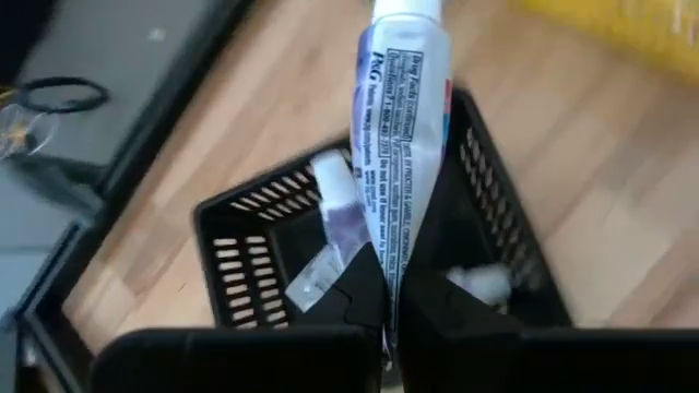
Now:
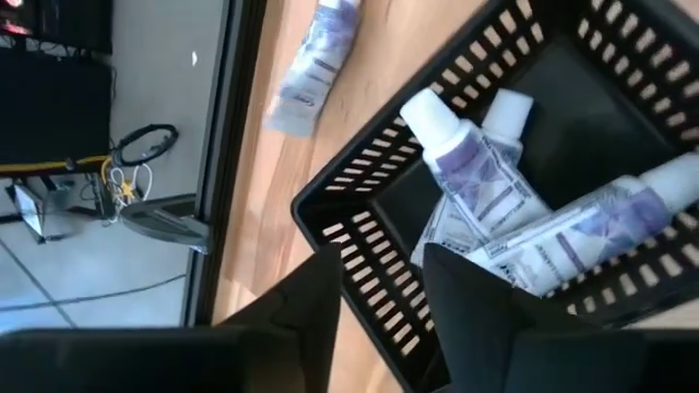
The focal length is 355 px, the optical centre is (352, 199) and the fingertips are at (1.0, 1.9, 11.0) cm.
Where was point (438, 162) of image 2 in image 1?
[329, 213]
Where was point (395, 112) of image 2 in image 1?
[307, 160]
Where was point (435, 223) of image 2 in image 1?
[315, 264]
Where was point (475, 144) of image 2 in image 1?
[359, 210]
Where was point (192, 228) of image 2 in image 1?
[84, 198]
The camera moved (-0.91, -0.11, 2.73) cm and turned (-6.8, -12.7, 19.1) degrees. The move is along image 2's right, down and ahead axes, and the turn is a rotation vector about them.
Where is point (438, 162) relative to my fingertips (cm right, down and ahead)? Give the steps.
Same point in image 1: (329, 213)
Lens distortion: small
Without the rotation = (329, 213) rotated by (6.8, 12.7, -19.1) degrees = (406, 165)
Shift in x = 406 − 438 = -32 px
Pixels from centre = 406 − 352 = 54 px
Depth = (focal length × move right − pixels from centre × move ahead) / shift = (355 × (-0.91) − 54 × 2.73) / (-32) = (-323.05 − 147.42) / (-32) = -470.47 / (-32) = 14.7 cm
Right of the camera = (x − centre x) × depth / focal length = (438 − 352) × 14.7 / 355 = 3.6 cm
Down from the camera = (y − centre y) × depth / focal length = (162 − 199) × 14.7 / 355 = -1.5 cm
From the fingertips = (right, down, depth) − fingertips = (3.6, -1.5, 14.7) − (1.0, 1.9, 11.0) = (2.6, -3.4, 3.7) cm
Would closing now pinch that exact spot? no
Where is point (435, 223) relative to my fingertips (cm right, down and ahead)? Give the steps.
Same point in image 1: (315, 264)
Lens distortion: small
Without the rotation = (315, 264) rotated by (6.8, 12.7, -19.1) degrees = (409, 218)
Shift in x = 409 − 435 = -26 px
Pixels from centre = 409 − 352 = 57 px
Depth = (focal length × move right − pixels from centre × move ahead) / shift = (355 × (-0.91) − 57 × 2.73) / (-26) = (-323.05 − 155.61) / (-26) = -478.66 / (-26) = 18.4 cm
Right of the camera = (x − centre x) × depth / focal length = (435 − 352) × 18.4 / 355 = 4.3 cm
Down from the camera = (y − centre y) × depth / focal length = (223 − 199) × 18.4 / 355 = 1.2 cm
From the fingertips = (right, down, depth) − fingertips = (4.3, 1.2, 18.4) − (1.0, 1.9, 11.0) = (3.3, -0.7, 7.4) cm
Would closing now pinch that exact spot? no
